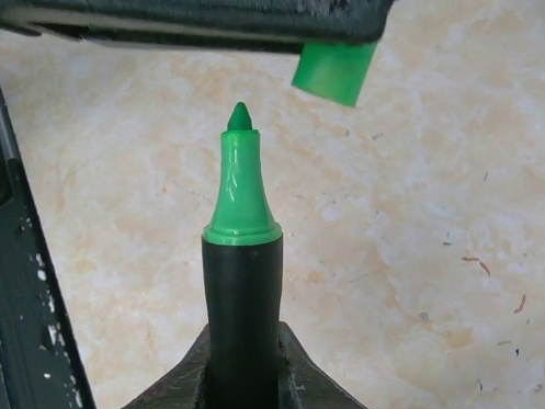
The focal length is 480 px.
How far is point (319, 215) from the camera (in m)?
0.387
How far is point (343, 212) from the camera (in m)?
0.382
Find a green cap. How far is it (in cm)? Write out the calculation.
Pixel: (332, 68)
Edges: (301, 53), (365, 76)
Size in the image = sqrt((365 - 301)**2 + (76 - 53)**2) = 68 px
Physical size ~ 1.5 cm
Depth = focal length * physical size / size in the image = 480 * 1.5 / 68 = 10.6 cm
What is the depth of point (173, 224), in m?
0.422
